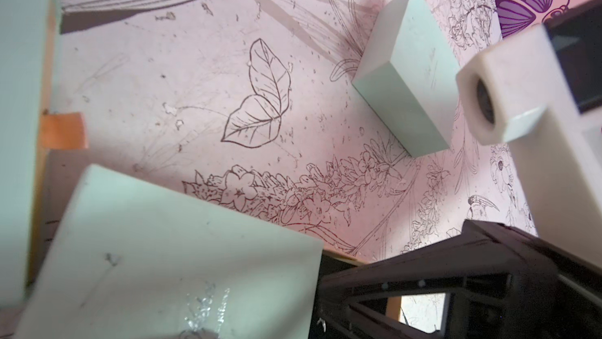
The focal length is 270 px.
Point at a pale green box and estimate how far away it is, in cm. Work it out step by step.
Position in the image: (408, 68)
Edge pixels: (376, 20), (447, 148)
Size in the image = √((447 − 376)² + (148 − 20)²) = 146 px
Actual size ≈ 11.8 cm
Depth = focal length × actual size / size in the image = 270 × 11.8 / 146 = 21.8 cm
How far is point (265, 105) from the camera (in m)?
0.160
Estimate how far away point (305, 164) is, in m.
0.174
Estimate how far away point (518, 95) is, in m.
0.090
